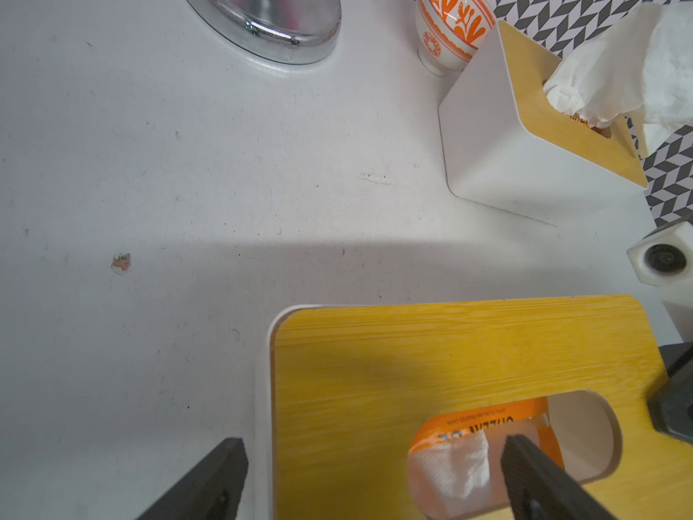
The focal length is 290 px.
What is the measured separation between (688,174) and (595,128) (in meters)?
0.468

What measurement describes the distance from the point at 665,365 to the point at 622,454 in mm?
76

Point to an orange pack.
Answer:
(483, 420)

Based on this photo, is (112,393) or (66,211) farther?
(66,211)

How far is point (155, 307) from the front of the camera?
0.607 ft

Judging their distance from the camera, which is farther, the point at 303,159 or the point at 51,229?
the point at 303,159

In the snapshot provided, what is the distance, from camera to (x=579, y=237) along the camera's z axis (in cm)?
40.4

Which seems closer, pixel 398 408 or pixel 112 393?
pixel 398 408

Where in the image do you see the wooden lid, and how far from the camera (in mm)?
[438, 360], 128 mm

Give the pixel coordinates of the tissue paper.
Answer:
(451,468)

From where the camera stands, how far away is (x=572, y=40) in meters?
0.490

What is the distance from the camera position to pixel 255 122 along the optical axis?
0.260 metres

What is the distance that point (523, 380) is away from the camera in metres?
0.135

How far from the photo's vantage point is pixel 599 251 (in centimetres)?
41.3

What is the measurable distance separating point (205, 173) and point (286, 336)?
16.5cm

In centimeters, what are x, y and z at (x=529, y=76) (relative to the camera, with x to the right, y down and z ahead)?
(17.0, -15.9, 27.2)

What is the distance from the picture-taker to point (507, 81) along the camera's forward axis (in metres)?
0.259

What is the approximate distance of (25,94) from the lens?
201 millimetres

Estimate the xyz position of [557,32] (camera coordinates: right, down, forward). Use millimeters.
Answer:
(343, -346, 479)

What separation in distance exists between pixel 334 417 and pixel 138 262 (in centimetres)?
16.0
